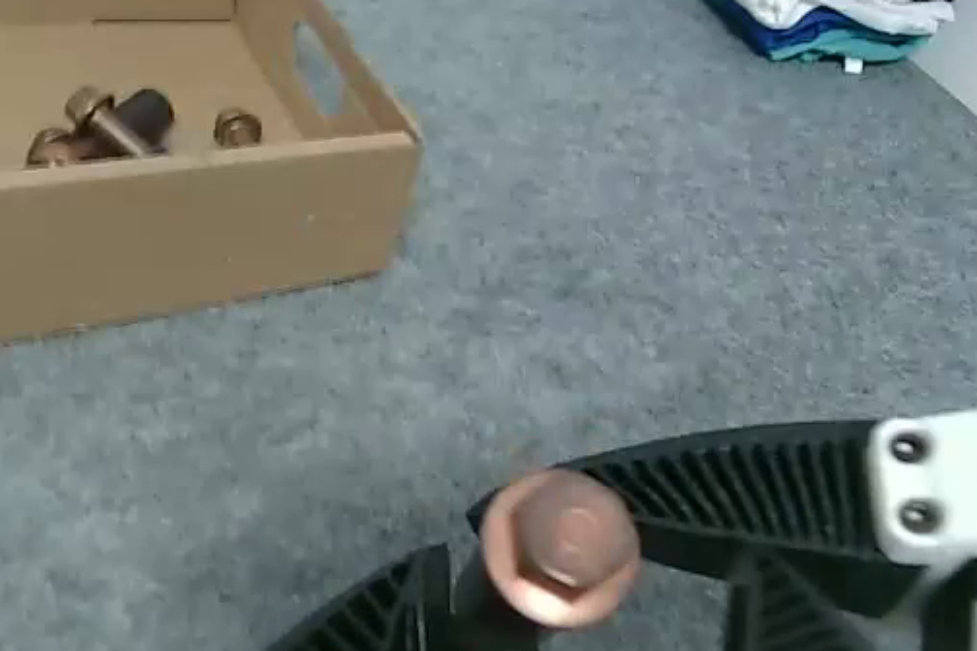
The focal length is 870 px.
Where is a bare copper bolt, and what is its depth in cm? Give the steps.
Position in the image: (235, 128)
Endpoints: (214, 128), (262, 128)
Span in pixels = 262 - 214 = 48 px
Physical span ≈ 2.0 cm
Depth = focal length * physical span / span in pixels = 870 * 2.0 / 48 = 36.2 cm
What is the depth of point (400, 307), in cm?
35.9
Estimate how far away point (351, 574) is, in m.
0.285
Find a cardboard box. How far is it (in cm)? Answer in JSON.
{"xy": [8, 250], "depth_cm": 26.8}
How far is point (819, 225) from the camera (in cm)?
48.2
